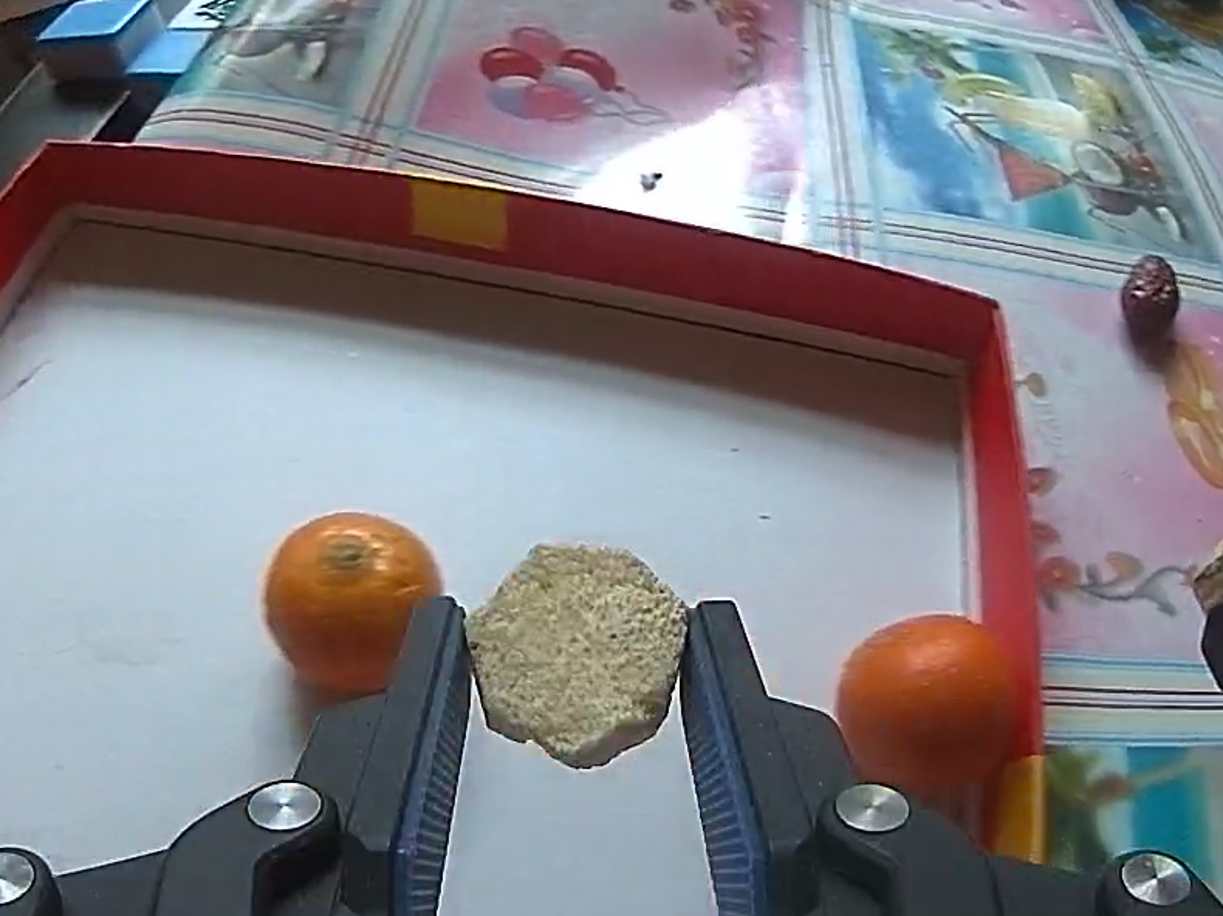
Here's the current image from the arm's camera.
Input: Exceeds 5.2 centimetres in width: the beige chunk? Format: JSON
Output: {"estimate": false}
Input: For the beige chunk and the red tray, whose distance to the camera is larger? Format: JSON
Output: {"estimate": "red tray"}
